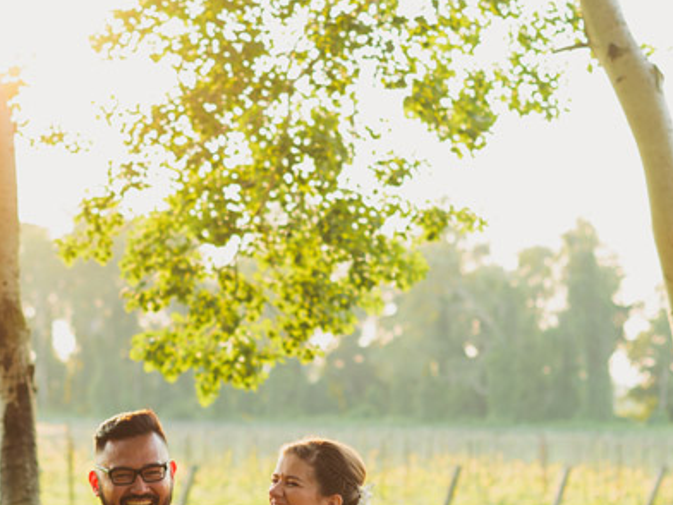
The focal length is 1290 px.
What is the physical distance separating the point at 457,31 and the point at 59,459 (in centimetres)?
3023

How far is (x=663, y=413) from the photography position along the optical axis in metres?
73.9

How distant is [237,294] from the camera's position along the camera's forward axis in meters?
9.40

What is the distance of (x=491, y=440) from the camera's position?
46060mm

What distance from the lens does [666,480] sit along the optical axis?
2965 cm

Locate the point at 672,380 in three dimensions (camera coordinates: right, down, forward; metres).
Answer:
(19.50, 7.50, 75.97)

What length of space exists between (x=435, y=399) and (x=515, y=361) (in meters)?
5.80

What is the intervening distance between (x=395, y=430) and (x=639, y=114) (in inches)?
2285

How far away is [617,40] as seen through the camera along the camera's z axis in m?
8.29

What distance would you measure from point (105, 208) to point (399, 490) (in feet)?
65.6

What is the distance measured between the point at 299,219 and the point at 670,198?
2576 mm

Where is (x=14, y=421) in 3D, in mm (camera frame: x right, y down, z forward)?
(-2248, 1178, 8828)

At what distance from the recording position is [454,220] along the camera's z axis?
11.2m

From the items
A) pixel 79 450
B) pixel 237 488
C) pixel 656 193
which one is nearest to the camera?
pixel 656 193

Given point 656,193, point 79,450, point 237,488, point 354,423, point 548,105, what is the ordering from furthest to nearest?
point 354,423, point 79,450, point 237,488, point 548,105, point 656,193

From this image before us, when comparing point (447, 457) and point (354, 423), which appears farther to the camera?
point (354, 423)

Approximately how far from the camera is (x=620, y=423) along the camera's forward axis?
240ft

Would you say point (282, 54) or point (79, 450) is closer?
point (282, 54)

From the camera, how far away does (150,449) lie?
390 centimetres

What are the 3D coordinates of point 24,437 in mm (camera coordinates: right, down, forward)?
(-2180, 1289, 8840)

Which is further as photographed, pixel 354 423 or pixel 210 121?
pixel 354 423

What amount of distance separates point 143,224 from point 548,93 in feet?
11.1

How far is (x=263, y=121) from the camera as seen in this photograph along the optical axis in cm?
879
